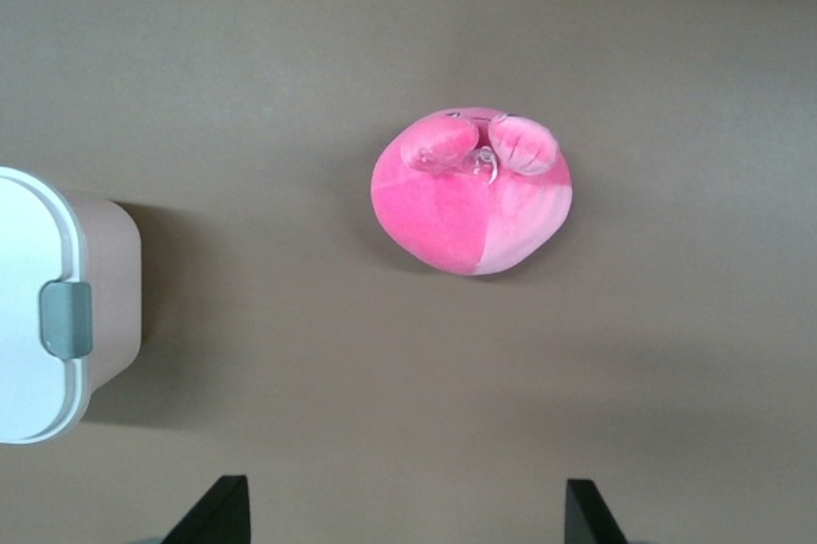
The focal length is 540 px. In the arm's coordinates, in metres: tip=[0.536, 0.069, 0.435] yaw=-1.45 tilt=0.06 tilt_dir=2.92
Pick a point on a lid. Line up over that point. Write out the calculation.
Lid: pixel (45, 288)
Where the gripper would land: (442, 284)
Error right in the image ≈ -0.325 m
Error up in the image ≈ 0.021 m
Image right, in the arm's axes = (cos(yaw), sin(yaw)) = (cos(-1.45), sin(-1.45)) = (0.121, -0.993)
Image up, in the arm's axes = (-sin(yaw), cos(yaw)) = (0.993, 0.121)
Move = error right * image right + error up * image up = -0.325 * (0.121, -0.993) + 0.021 * (0.993, 0.121) = (-0.018, 0.325) m
Target = tip + move = (0.536, 0.069) + (-0.018, 0.325) = (0.518, 0.394) m
Length of the move = sqrt((-0.018)^2 + 0.325^2) = 0.325 m
Already lined up (within 0.02 m)? 0.325 >= 0.02, so no
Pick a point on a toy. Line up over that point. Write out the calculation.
Toy: pixel (471, 189)
Where the gripper would land: (442, 284)
Error right in the image ≈ 0.027 m
Error up in the image ≈ 0.097 m
Image right, in the arm's axes = (cos(yaw), sin(yaw)) = (cos(-1.45), sin(-1.45)) = (0.121, -0.993)
Image up, in the arm's axes = (-sin(yaw), cos(yaw)) = (0.993, 0.121)
Move = error right * image right + error up * image up = 0.027 * (0.121, -0.993) + 0.097 * (0.993, 0.121) = (0.100, -0.015) m
Target = tip + move = (0.536, 0.069) + (0.100, -0.015) = (0.636, 0.054) m
Length of the move = sqrt(0.100^2 + (-0.015)^2) = 0.101 m
Already lined up (within 0.02 m)? 0.101 >= 0.02, so no
